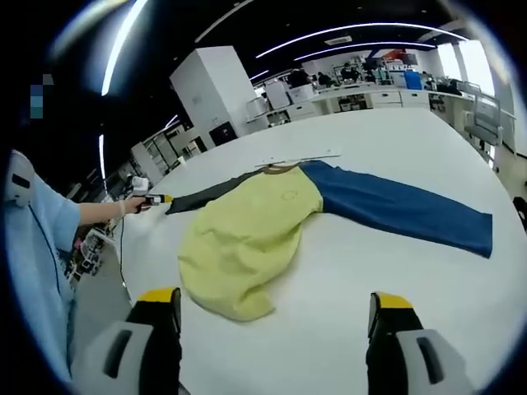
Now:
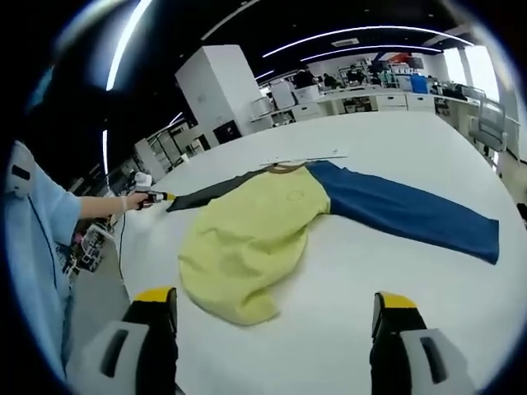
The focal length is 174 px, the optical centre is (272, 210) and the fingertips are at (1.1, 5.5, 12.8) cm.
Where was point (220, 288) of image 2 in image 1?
[219, 286]
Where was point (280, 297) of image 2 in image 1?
[275, 293]
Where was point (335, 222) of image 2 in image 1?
[328, 220]
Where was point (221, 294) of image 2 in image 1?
[219, 292]
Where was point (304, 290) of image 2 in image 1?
[298, 287]
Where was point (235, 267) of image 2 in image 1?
[232, 265]
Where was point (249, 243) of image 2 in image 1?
[245, 243]
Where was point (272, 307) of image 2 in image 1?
[268, 303]
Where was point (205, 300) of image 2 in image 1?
[204, 298]
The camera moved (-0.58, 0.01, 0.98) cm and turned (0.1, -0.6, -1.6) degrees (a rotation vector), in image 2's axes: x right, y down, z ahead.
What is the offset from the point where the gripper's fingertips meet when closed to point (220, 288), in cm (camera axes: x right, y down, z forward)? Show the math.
In image 1: (219, 286)
Lens distortion: small
With the camera's turn undone = (219, 286) rotated by (-0.1, 0.6, 1.6) degrees = (219, 285)
Disparity in y = 285 - 288 = -3 px, too small to triangulate
Estimated depth ~ 22.1 cm
Right of the camera ~ -7.4 cm
Down from the camera ~ 11.1 cm
Offset = (right, down, depth) - fingertips = (-7.4, 11.1, 22.1) - (1.1, 5.5, 12.8) = (-8.5, 5.6, 9.3) cm
If I closed now, would that point be between the fingertips? no
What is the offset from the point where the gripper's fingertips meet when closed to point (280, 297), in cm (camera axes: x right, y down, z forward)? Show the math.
In image 1: (275, 293)
Lens distortion: small
With the camera's turn undone = (275, 293) rotated by (-0.1, 0.6, 1.6) degrees = (275, 293)
Disparity in x = 275 - 280 = -5 px, too small to triangulate
Estimated depth ~ 19.9 cm
Right of the camera ~ 1.0 cm
Down from the camera ~ 10.9 cm
Offset = (right, down, depth) - fingertips = (1.0, 10.9, 19.9) - (1.1, 5.5, 12.8) = (-0.1, 5.4, 7.1) cm
If I closed now, would that point be between the fingertips? no
